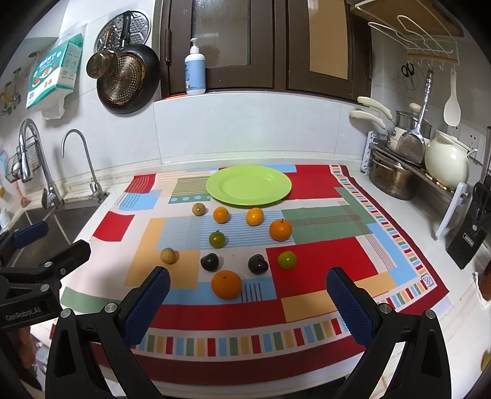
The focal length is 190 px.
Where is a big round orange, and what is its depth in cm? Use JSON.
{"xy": [226, 283], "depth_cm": 22.8}
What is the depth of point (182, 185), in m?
0.512
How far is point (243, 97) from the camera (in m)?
0.470
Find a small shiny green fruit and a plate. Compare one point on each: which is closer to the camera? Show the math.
Small shiny green fruit: at (287, 259), depth ≈ 27.3 cm
Plate: at (246, 186), depth ≈ 49.5 cm
Comparison: 27.3 < 49.5
Closer to the camera: small shiny green fruit
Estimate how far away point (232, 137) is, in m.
0.538
